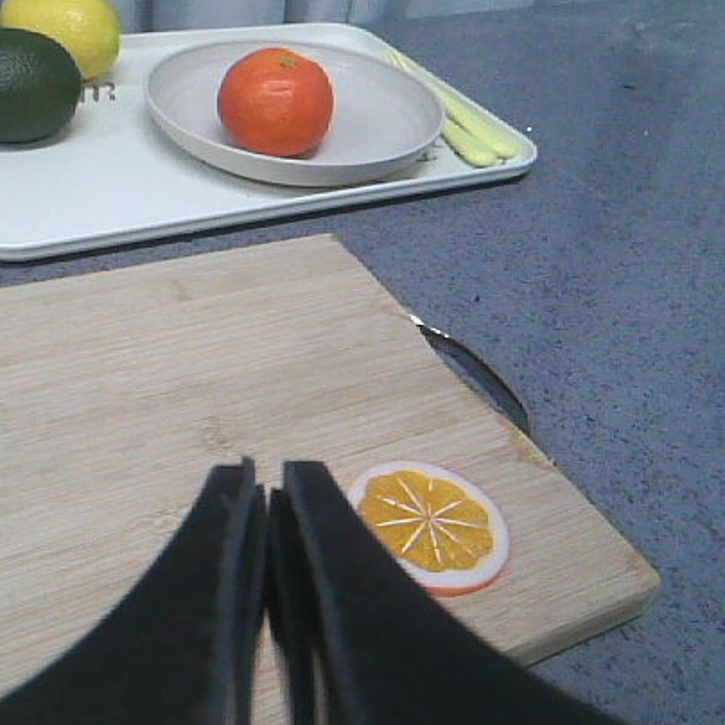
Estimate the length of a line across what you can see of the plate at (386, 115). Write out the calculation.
True size ~ 19.2 cm
Edges: (148, 103), (440, 125)
Size in the image = sqrt((440 - 148)**2 + (125 - 103)**2) = 293 px
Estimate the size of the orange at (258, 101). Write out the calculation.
True size ~ 7.0 cm
Edges: (218, 101), (332, 101)
Size in the image = 332 - 218 = 114 px
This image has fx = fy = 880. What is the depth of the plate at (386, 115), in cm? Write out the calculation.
Distance from the camera = focal length * true size / size in the image = 880 * 19.2 / 293 = 57.7 cm
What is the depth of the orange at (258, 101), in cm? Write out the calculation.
Distance from the camera = focal length * true size / size in the image = 880 * 7.0 / 114 = 54.0 cm
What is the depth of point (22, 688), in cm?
6.8
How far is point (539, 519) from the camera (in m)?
0.322
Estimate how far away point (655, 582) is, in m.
0.304
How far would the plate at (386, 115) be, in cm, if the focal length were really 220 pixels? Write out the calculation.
Distance from the camera = focal length * true size / size in the image = 220 * 19.2 / 293 = 14.4 cm
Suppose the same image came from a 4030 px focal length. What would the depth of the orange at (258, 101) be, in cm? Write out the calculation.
Distance from the camera = focal length * true size / size in the image = 4030 * 7.0 / 114 = 247.5 cm
